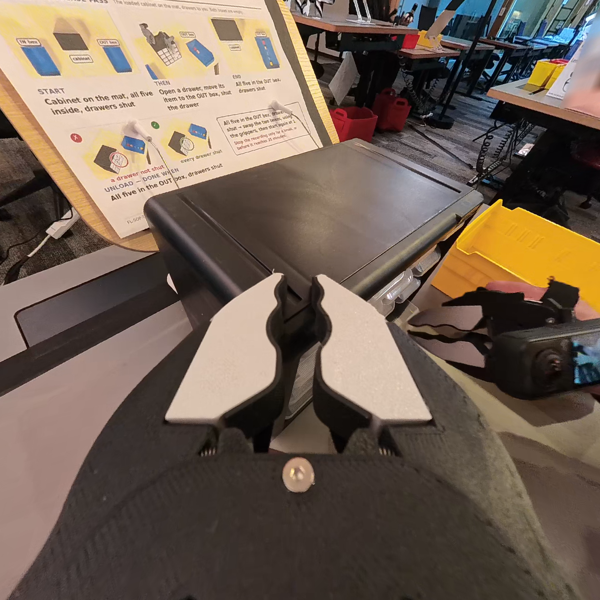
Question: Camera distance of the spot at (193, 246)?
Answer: 16.1 cm

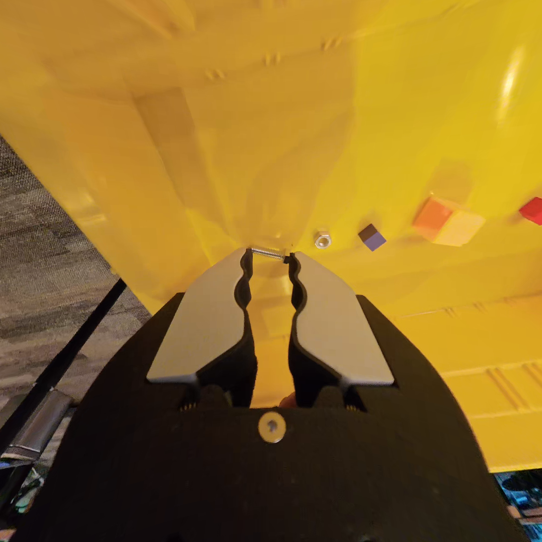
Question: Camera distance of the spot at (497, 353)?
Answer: 16.4 cm

